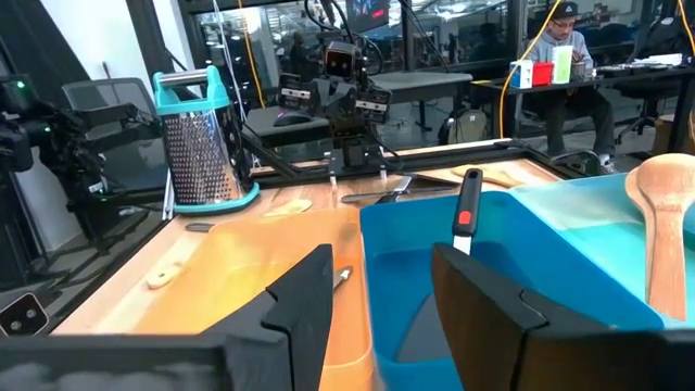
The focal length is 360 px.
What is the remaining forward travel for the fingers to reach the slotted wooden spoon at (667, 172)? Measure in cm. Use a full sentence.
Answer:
The axial distance from the jaws to the slotted wooden spoon at (667, 172) is 25 cm.
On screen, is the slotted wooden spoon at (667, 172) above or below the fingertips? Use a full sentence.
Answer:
The slotted wooden spoon at (667, 172) appears above the fingertips in the frame.
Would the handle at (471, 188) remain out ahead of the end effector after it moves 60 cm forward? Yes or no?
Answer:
no
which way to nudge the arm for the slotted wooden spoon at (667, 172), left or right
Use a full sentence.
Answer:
To bring the tool in line with the slotted wooden spoon at (667, 172), nudge it right.
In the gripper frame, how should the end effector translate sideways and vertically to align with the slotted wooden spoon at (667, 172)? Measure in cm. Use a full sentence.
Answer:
To center the slotted wooden spoon at (667, 172) on the tool axis, the gripper moves 31 cm right and 5 cm down.
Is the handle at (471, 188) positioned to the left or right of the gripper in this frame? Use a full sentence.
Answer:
Relative to the end effector, the handle at (471, 188) falls on the right.
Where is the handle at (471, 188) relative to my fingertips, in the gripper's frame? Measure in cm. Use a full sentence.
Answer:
Measured from the fingertips in the gripper's own frame, the handle at (471, 188) lies 13 cm right, 9 cm down and 31 cm forward.
